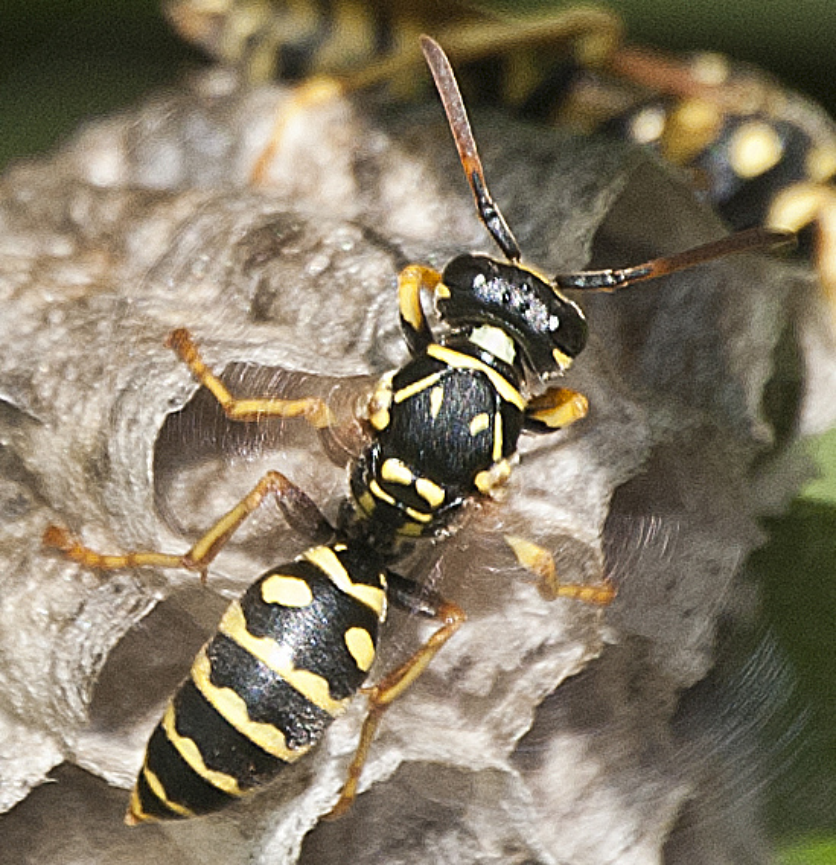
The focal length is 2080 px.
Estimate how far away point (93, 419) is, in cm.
4.6
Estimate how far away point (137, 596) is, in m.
0.045
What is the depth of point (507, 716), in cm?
4.5
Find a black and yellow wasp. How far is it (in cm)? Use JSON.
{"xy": [379, 518], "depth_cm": 4.7}
